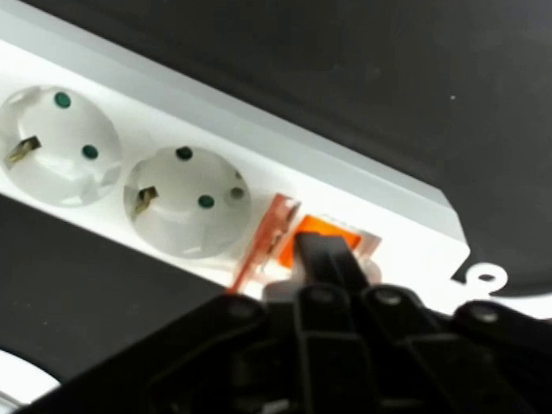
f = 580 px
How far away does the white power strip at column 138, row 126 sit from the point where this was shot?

16.7 centimeters.

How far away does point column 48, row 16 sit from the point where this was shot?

18.4 centimeters.

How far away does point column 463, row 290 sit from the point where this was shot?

22.1 centimeters.

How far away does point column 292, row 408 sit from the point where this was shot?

9.6 centimeters.

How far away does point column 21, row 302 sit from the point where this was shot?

25.0 centimeters.

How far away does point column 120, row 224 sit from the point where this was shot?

18.5 centimeters.

